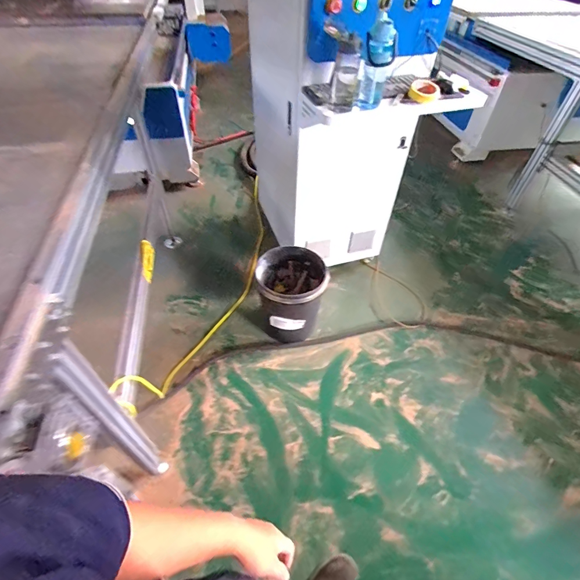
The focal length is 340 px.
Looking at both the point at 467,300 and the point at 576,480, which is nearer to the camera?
the point at 576,480

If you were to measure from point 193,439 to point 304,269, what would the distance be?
856mm

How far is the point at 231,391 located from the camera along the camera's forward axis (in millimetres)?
1473

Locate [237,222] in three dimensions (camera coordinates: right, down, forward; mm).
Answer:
(-373, -485, 2448)

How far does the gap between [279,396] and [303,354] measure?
22.8cm

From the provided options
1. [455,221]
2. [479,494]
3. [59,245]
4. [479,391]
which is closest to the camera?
[59,245]

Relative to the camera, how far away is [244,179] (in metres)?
2.407

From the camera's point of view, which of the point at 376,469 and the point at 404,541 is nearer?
the point at 404,541

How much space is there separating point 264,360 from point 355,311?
0.522 m

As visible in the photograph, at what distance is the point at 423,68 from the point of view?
1.203m

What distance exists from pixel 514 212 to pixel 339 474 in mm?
1995

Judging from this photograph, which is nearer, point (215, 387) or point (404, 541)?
point (404, 541)

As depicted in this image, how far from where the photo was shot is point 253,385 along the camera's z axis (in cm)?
148.6

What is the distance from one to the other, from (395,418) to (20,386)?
126.8 centimetres

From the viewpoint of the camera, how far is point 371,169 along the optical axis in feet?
4.923

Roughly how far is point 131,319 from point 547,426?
5.338 feet

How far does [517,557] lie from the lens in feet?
3.605

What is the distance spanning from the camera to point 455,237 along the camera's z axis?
2207 millimetres

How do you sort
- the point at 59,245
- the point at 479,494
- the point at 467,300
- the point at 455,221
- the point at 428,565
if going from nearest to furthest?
the point at 59,245 < the point at 428,565 < the point at 479,494 < the point at 467,300 < the point at 455,221

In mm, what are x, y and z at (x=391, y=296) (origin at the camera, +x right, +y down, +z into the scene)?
(544, 36, 1822)

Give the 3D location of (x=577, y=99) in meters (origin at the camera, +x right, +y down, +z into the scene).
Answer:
(1.412, -0.938, 1.679)

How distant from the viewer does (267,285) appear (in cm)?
160.3

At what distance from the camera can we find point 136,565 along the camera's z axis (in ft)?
1.320
